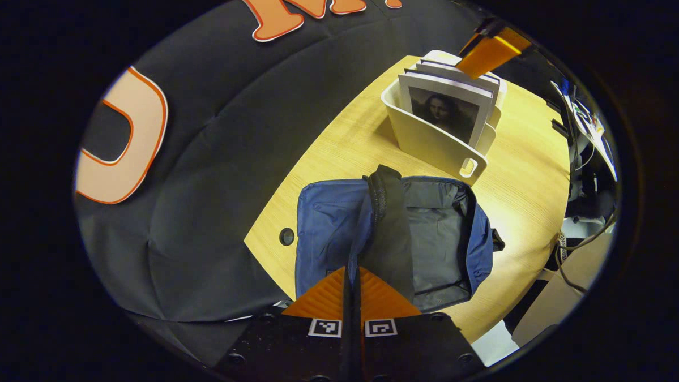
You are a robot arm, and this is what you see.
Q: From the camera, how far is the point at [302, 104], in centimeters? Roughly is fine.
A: 41 centimeters
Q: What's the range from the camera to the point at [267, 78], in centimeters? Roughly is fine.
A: 28 centimeters
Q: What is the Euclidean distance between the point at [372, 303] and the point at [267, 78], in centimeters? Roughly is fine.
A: 42 centimeters
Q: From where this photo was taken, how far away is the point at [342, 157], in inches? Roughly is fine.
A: 20 inches
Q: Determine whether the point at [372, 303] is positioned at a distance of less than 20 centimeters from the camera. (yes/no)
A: yes
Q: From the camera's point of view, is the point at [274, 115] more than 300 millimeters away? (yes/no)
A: yes
